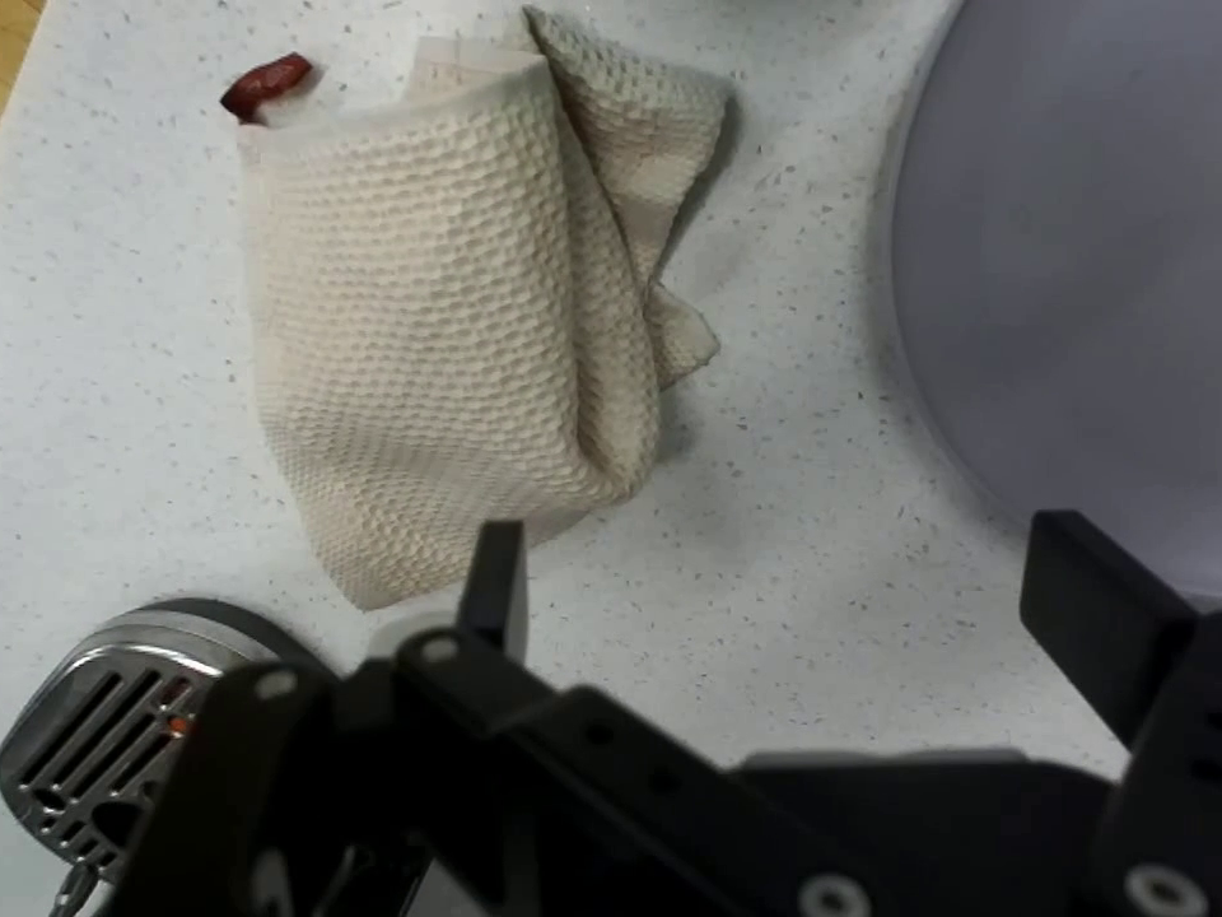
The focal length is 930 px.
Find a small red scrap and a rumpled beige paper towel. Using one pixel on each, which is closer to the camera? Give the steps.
Small red scrap: at (267, 85), depth ≈ 28.6 cm
Rumpled beige paper towel: at (427, 320), depth ≈ 25.5 cm
Comparison: 25.5 < 28.6
Answer: rumpled beige paper towel
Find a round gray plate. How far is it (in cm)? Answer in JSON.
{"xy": [1152, 280], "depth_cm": 28.0}
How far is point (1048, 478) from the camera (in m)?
0.312
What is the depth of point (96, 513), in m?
0.406
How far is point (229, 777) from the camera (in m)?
0.091
